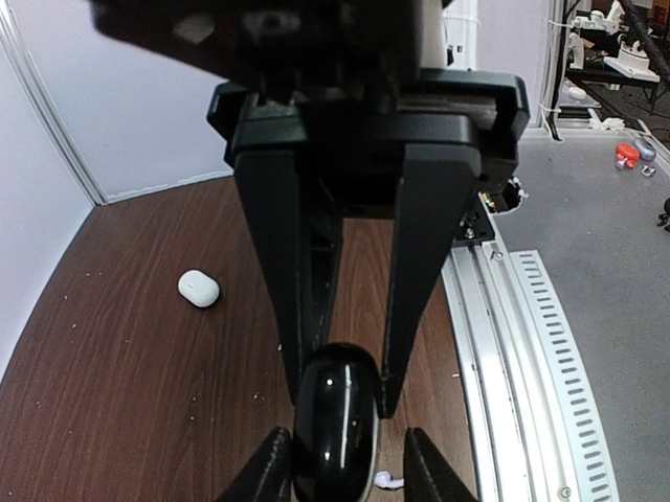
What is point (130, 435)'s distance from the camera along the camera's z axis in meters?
0.312

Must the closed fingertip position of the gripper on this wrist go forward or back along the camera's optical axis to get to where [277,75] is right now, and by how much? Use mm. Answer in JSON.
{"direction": "back", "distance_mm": 41}

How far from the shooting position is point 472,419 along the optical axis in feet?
0.929

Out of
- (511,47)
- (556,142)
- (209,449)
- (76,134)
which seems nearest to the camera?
(209,449)

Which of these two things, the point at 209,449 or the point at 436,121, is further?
the point at 209,449

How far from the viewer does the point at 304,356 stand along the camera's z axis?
98 mm

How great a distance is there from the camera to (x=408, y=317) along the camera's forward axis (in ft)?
0.294

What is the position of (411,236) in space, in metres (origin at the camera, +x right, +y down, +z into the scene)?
(0.017, -0.006, 0.087)

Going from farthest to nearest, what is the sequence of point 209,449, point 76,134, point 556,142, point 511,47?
point 76,134 > point 556,142 > point 511,47 > point 209,449

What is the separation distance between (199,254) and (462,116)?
0.477m

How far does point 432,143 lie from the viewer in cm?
8.3

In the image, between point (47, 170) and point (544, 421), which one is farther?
point (47, 170)

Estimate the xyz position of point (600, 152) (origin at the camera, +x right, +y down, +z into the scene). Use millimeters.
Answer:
(477, -204, 516)

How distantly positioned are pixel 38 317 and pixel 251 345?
454 millimetres

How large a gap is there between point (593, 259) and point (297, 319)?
0.426 metres

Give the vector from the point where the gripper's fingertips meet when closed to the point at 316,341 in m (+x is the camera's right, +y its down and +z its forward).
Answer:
(-0.009, -0.029, 0.013)

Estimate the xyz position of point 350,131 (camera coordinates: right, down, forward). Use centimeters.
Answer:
(0.2, -3.4, 8.8)

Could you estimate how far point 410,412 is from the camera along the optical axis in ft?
0.982

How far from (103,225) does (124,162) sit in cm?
15.2

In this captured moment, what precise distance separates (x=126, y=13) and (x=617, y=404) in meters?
0.404

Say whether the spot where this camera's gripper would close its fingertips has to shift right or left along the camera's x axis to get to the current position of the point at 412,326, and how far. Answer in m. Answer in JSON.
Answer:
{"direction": "right", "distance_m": 0.017}

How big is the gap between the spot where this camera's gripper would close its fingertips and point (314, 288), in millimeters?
49

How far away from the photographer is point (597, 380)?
27.5 cm

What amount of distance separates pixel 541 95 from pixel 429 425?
1.984 ft

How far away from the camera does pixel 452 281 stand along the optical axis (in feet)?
1.278

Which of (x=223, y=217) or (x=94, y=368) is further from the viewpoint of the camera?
(x=223, y=217)

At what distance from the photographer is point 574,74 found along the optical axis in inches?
30.61
